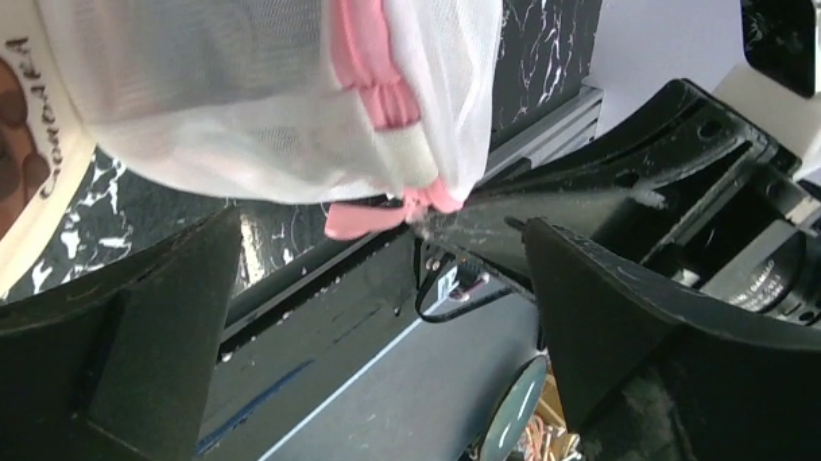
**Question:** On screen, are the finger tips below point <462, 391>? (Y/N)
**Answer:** N

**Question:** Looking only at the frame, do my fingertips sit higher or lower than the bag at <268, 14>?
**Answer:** lower

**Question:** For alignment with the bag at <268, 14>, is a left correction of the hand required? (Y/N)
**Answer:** Y

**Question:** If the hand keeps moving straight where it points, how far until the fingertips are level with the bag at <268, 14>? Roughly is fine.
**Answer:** 0.04 m

